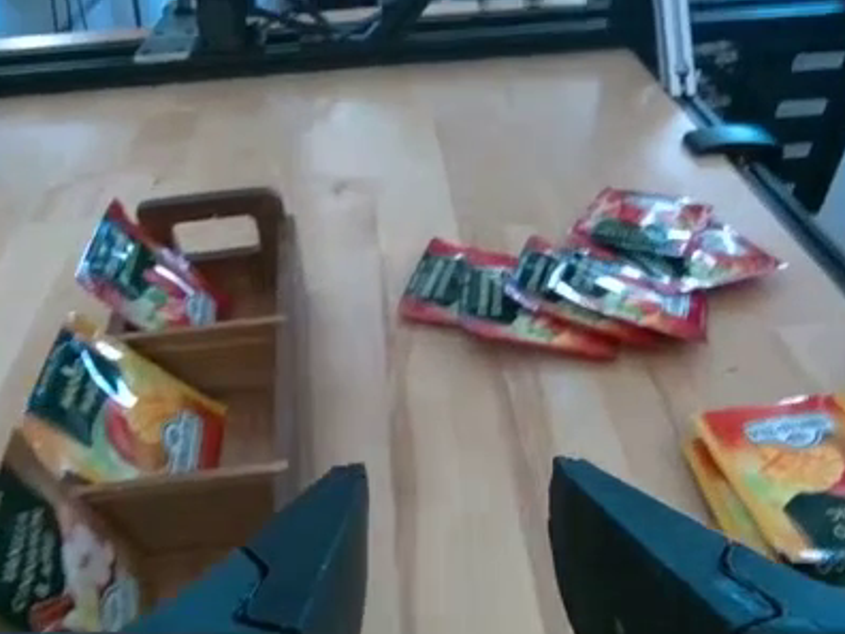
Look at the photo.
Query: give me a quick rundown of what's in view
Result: A wooden tabletop holds a brown divided box on the left with colorful sachets standing in its compartments. More shiny sachets lie loose on the table, a mostly red pile toward the back right and some yellow-orange ones at the right edge. Two dark gripper fingers reach in from the bottom.
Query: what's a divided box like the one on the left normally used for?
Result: It's for keeping small items sorted in separate compartments.
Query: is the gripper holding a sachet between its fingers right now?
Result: No, there's nothing between the fingers.
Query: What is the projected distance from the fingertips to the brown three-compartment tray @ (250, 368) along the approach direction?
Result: 17.5 cm.
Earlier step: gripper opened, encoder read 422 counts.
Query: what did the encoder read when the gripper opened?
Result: It read 422 counts.
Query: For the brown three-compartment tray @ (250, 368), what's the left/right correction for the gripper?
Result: Left by 6.8 cm.
